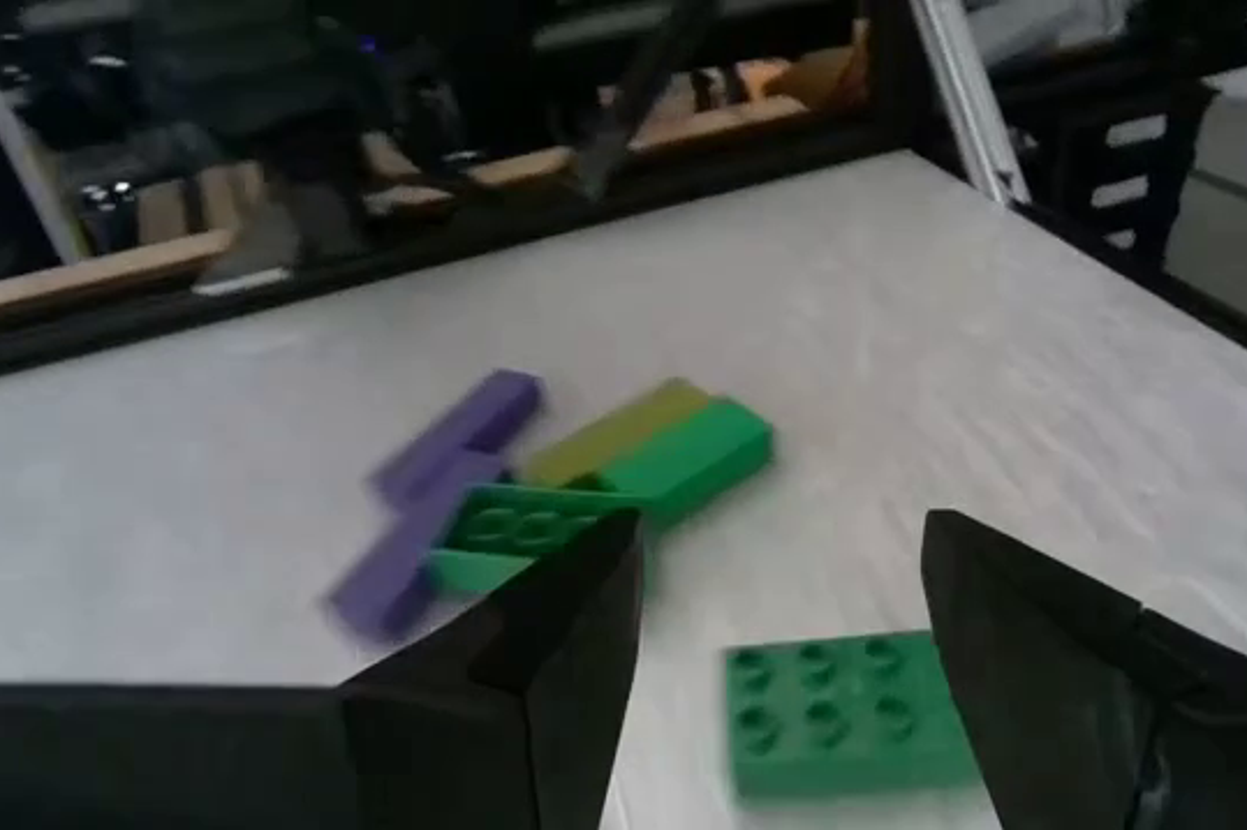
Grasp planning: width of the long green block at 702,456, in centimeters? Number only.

3.1

